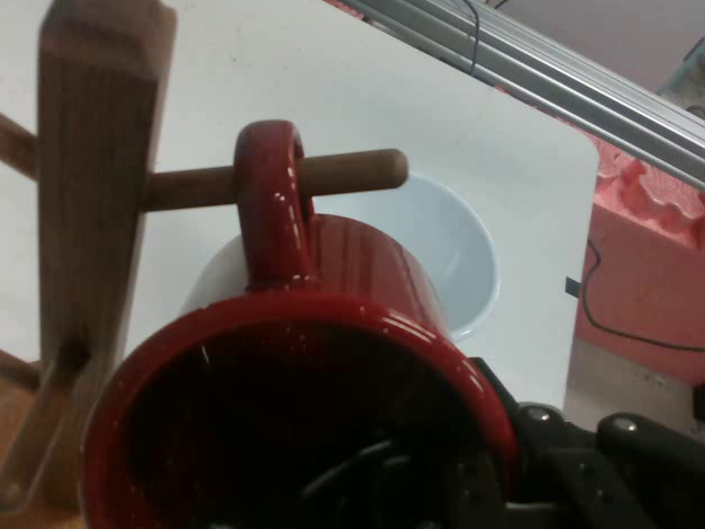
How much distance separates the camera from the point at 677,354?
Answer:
1.277 m.
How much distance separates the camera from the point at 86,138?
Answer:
0.147 m.
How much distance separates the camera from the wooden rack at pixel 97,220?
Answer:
0.167 m.
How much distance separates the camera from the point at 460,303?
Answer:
0.463 m.
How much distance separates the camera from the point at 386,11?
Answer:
0.861 m.
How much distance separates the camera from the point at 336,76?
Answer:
0.638 m.
